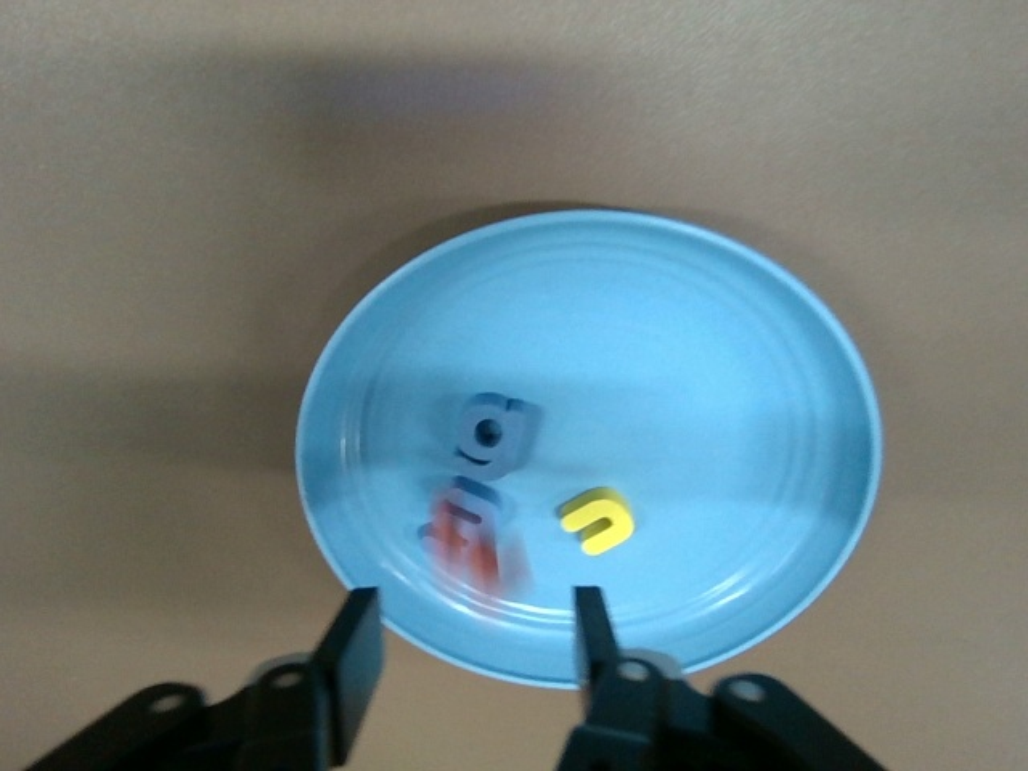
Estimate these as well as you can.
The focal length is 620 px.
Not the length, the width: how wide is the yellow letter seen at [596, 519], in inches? 1.0 inches
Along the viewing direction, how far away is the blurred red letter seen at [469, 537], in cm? 23.8 centimeters
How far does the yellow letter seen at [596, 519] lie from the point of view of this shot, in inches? 9.4 inches
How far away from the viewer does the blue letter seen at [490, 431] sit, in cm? 22.5 centimeters
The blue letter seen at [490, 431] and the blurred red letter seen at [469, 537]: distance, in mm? 45 millimeters
